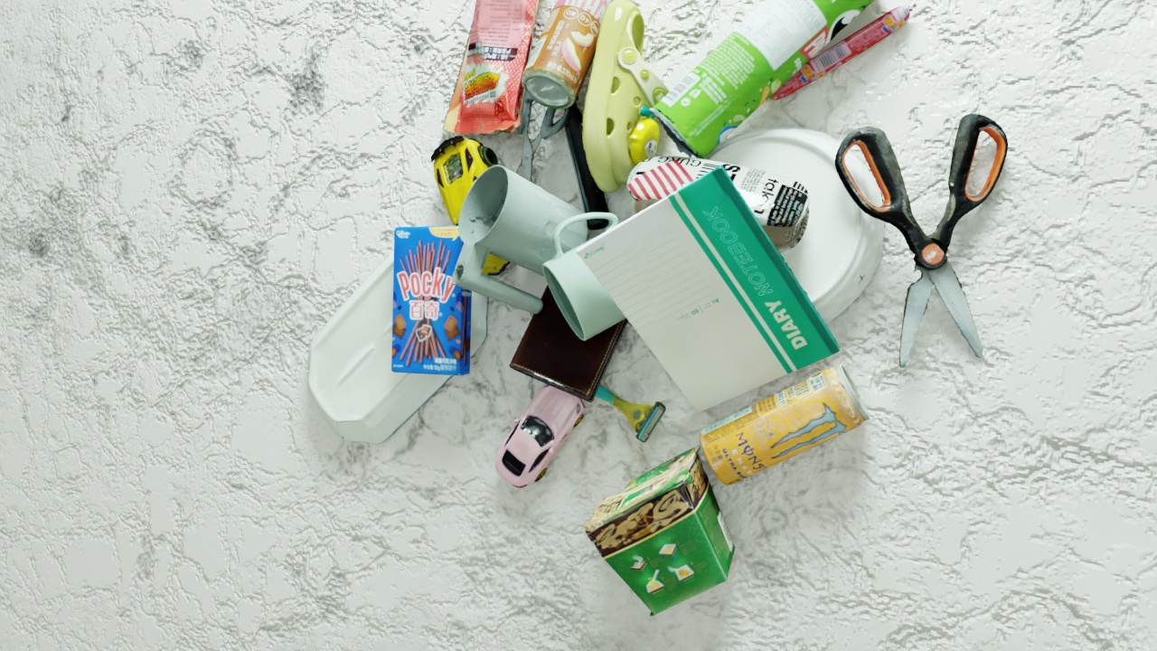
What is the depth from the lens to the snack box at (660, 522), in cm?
77.5
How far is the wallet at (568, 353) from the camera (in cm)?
84.7
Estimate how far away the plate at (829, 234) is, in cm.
77.8
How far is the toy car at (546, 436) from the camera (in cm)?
86.3
